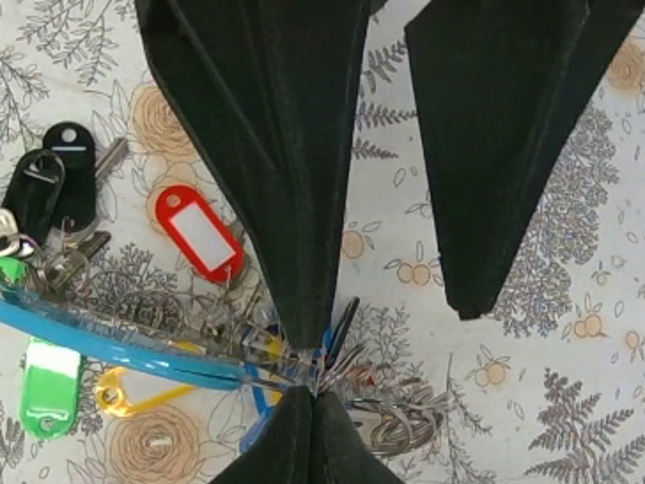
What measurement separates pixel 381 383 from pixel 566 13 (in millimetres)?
214

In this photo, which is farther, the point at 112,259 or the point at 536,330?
the point at 536,330

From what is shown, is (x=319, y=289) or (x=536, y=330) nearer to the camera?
(x=319, y=289)

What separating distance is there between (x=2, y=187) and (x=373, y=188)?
6.46 inches

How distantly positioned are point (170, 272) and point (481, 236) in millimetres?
179

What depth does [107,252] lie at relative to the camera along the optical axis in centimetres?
30.1

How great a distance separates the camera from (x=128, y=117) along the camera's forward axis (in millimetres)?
314

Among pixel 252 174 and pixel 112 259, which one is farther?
pixel 112 259

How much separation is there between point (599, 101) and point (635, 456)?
0.184m

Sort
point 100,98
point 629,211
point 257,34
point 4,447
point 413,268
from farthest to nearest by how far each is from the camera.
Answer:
point 629,211 → point 413,268 → point 100,98 → point 4,447 → point 257,34

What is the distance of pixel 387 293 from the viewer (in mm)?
327

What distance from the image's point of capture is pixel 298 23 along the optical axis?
0.111 meters

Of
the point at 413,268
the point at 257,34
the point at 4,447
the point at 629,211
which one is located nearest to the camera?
the point at 257,34

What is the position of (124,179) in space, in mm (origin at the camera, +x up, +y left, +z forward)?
(27, 87, 309)

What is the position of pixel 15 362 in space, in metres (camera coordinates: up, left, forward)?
(-0.050, 0.129, 0.284)

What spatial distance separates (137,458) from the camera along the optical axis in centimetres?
28.8

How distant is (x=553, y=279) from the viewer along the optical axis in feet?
1.145

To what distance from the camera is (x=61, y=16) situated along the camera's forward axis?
1.032 feet

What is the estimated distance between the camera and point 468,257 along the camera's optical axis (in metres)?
0.166

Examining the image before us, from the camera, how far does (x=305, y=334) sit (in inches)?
5.72

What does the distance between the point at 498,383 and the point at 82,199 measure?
210mm

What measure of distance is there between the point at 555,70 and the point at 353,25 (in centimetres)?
4.6

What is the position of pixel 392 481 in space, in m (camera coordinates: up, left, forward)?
(-0.033, -0.010, 0.092)
